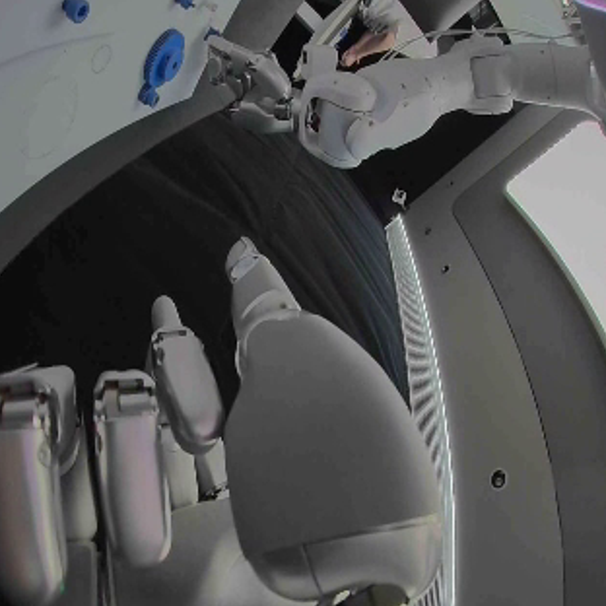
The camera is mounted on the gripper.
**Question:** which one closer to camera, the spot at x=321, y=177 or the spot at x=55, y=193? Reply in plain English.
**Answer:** The spot at x=55, y=193, by the look of it.

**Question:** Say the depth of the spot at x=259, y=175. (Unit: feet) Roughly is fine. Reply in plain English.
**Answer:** I'd estimate 4 ft.

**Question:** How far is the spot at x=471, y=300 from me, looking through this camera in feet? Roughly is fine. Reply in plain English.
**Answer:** About 6 ft from the camera.

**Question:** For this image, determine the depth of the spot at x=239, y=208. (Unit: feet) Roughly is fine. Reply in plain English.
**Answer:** Maybe 4 ft.

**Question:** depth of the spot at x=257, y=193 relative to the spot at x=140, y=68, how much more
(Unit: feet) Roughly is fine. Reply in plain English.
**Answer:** 4 ft, approximately.

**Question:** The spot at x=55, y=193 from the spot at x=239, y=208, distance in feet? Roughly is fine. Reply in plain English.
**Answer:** Around 3 ft.

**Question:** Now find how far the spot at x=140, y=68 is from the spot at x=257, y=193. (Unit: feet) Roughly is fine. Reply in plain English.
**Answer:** Roughly 4 ft.

